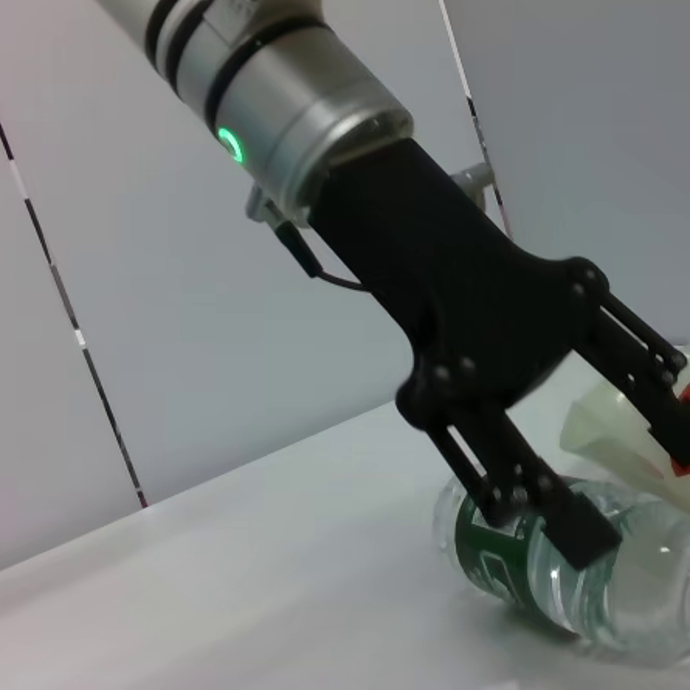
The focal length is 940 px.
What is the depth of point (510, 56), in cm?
82.1
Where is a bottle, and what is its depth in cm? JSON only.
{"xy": [667, 596], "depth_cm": 34.0}
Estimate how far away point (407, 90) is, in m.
0.875
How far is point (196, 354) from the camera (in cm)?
81.5
